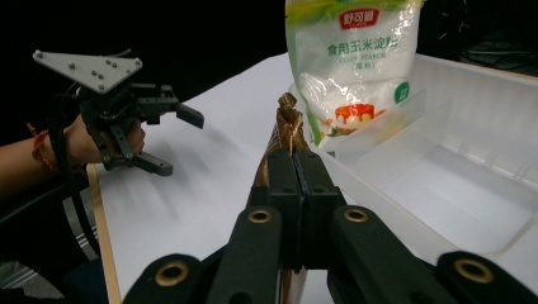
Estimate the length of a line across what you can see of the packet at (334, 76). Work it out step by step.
Real span ≈ 11.7 cm
Edges: (293, 76), (406, 76)
Span in pixels = 406 - 293 = 113 px
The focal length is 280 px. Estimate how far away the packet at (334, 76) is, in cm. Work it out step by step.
Distance = focal length * real span / span in pixels = 280 * 11.7 / 113 = 29.0 cm
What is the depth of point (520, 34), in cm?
145.8
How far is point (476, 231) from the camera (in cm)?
23.2
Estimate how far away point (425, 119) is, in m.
0.260
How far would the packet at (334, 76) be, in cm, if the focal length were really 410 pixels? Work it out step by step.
Distance = focal length * real span / span in pixels = 410 * 11.7 / 113 = 42.5 cm
